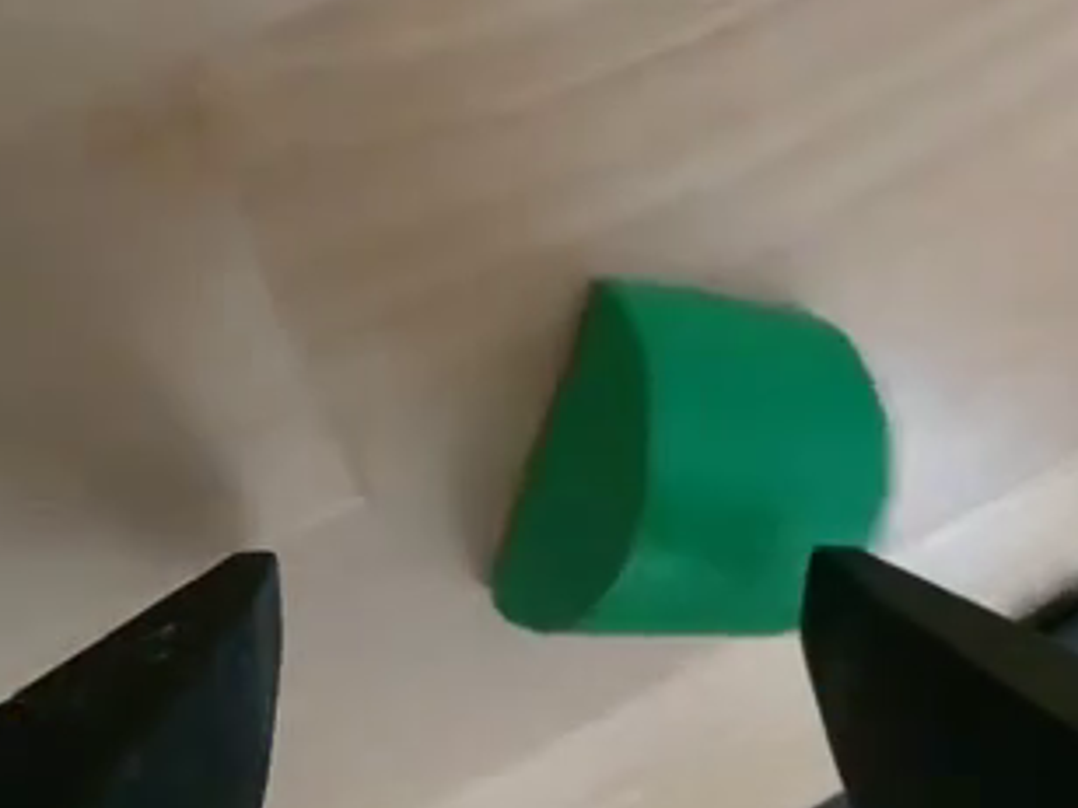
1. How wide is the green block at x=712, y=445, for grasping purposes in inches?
1.4
